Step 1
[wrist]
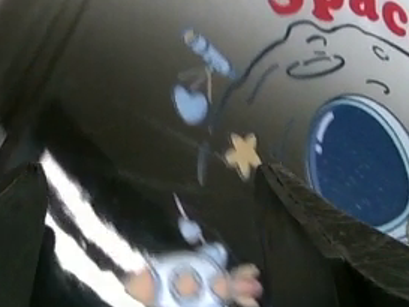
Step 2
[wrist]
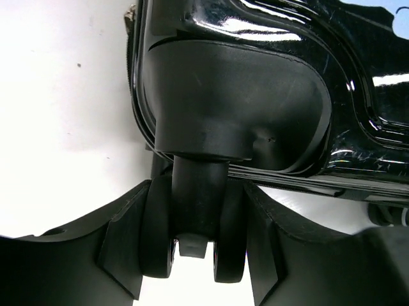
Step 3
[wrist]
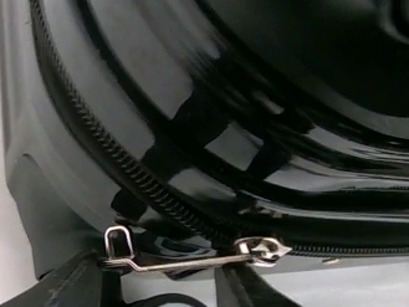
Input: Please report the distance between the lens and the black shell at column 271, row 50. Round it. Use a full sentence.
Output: In this image, the depth of the black shell at column 271, row 50 is roughly 0.10 m.
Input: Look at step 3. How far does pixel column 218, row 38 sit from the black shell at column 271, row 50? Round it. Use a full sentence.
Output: The vector from the black shell at column 271, row 50 to pixel column 218, row 38 has a length of 0.01 m.
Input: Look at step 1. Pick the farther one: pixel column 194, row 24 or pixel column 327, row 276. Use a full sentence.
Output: Of the pair pixel column 194, row 24 and pixel column 327, row 276, the one farther out is pixel column 194, row 24.
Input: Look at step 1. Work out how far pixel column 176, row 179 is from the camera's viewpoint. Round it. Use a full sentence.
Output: The estimated depth of pixel column 176, row 179 from the camera is 0.21 m.
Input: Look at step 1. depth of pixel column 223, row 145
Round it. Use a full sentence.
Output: Looking through the camera, pixel column 223, row 145 is about 0.23 m away.
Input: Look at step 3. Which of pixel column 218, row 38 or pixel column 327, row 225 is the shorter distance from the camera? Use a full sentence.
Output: Out of pixel column 218, row 38 and pixel column 327, row 225, closest to the camera is pixel column 218, row 38.
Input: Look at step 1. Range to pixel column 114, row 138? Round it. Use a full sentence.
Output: Pixel column 114, row 138 lies at roughly 0.20 m from the camera.
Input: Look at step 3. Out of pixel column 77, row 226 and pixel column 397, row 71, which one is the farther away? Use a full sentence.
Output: When pixel column 77, row 226 and pixel column 397, row 71 are compared by camera distance, the farther is pixel column 77, row 226.
